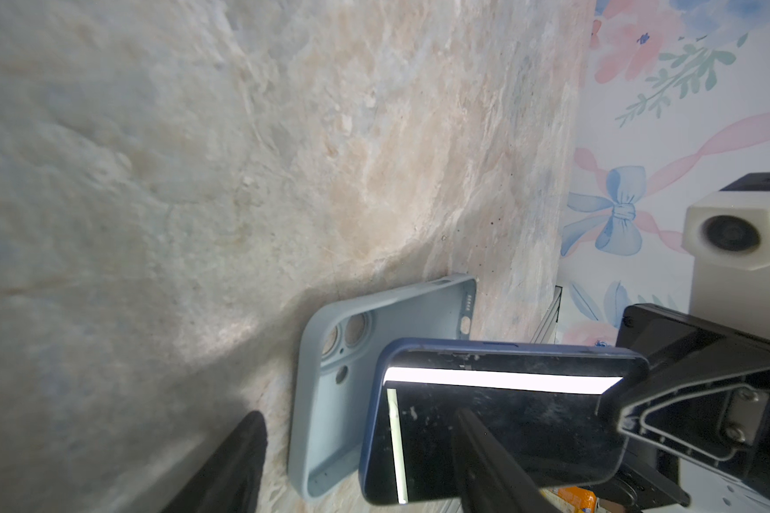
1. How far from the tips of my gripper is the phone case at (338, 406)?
4 centimetres
